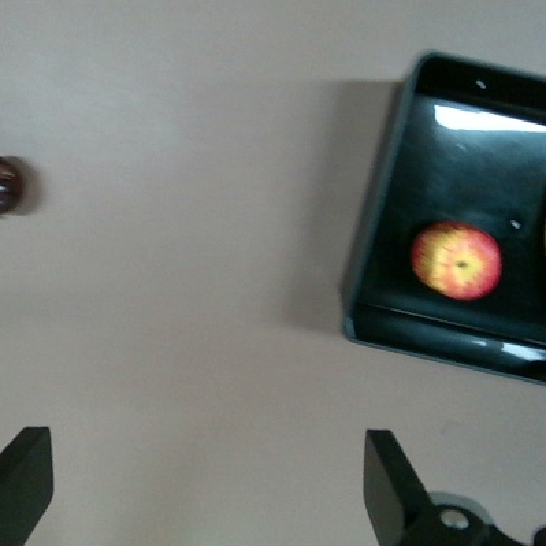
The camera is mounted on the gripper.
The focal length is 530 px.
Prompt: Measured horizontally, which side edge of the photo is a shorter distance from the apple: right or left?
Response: right

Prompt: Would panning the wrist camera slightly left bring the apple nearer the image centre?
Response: no

